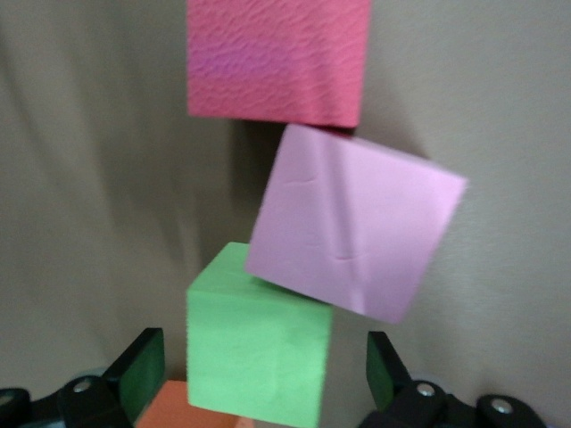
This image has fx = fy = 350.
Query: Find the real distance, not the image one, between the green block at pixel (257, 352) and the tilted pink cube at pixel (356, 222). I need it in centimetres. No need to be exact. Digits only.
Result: 7
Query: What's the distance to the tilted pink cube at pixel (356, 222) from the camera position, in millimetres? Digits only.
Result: 123
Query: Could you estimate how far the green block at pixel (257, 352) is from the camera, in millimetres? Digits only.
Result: 144
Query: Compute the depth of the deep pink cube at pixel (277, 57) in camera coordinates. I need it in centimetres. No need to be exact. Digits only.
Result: 11
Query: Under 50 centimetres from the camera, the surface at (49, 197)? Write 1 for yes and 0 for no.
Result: 1
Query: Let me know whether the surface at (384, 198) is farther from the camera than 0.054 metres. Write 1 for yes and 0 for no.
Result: 1
